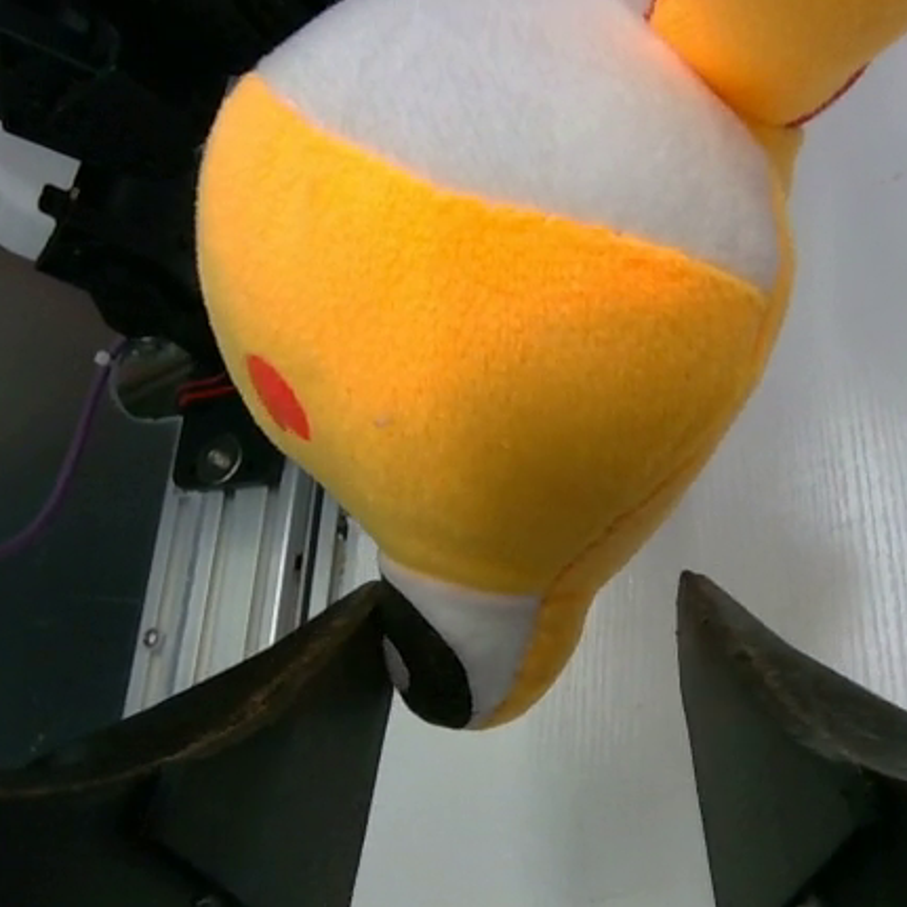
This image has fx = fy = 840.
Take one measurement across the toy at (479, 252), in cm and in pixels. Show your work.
Actual size ≈ 7.8 cm
Edges: (214, 128), (756, 381)
Size in the image = √((756 − 214)² + (381 − 128)²) = 598 px
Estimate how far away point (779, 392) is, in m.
0.40
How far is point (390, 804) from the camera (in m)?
0.39
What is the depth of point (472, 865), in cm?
36.8
